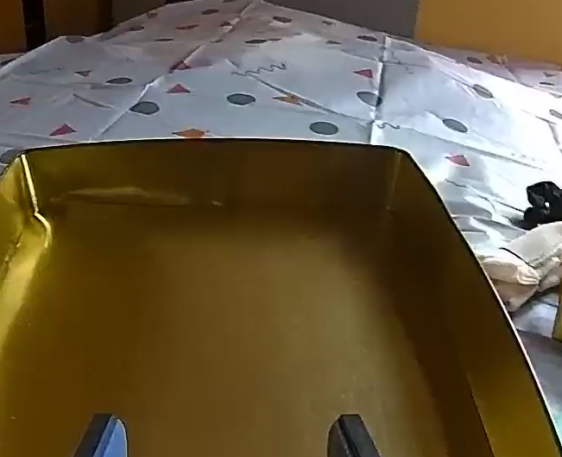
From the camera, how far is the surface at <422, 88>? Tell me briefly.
24.5 inches.

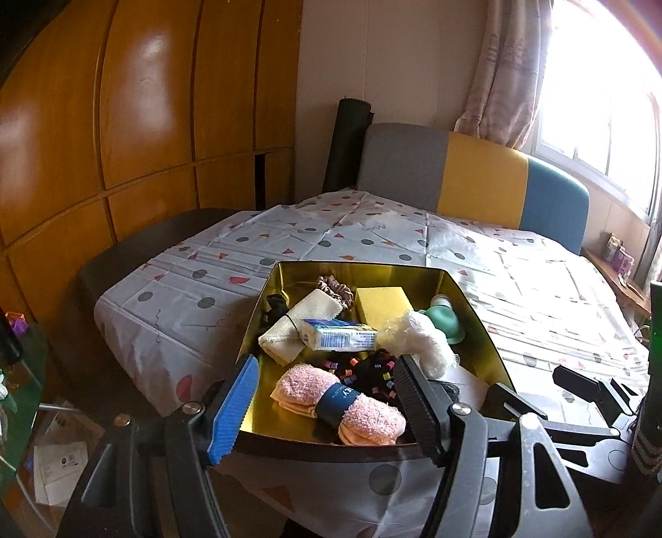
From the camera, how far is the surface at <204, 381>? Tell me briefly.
9.9 inches.

